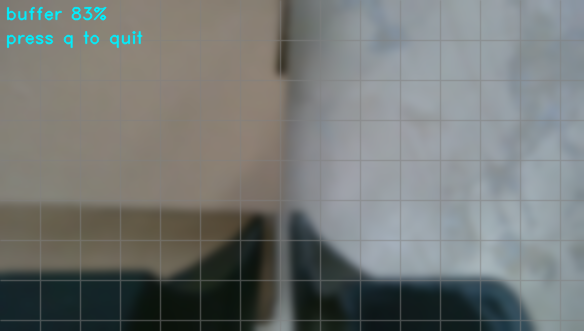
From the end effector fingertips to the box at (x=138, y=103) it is 3 in.
